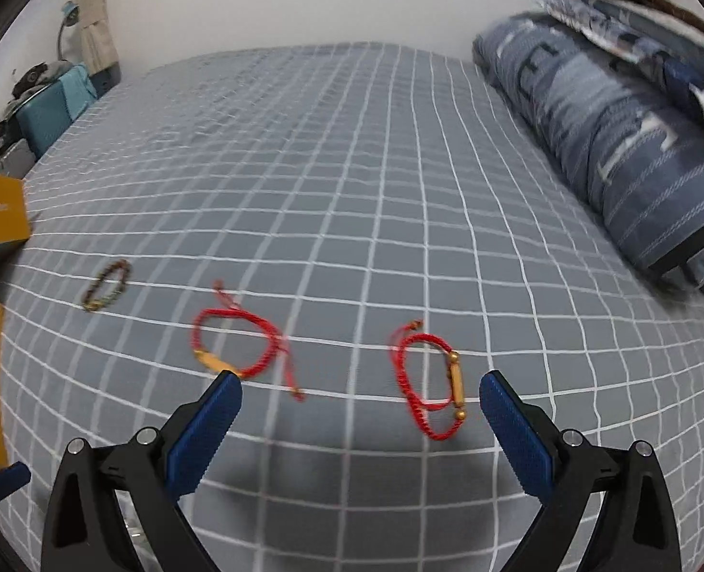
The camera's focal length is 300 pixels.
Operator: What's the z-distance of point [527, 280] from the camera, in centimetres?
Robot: 24.7
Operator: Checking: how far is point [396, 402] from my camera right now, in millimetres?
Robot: 181
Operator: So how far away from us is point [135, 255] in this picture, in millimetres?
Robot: 256
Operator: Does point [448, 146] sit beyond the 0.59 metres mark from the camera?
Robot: Nope
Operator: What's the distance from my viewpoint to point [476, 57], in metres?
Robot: 0.683
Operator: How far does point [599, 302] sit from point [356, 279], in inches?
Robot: 9.9
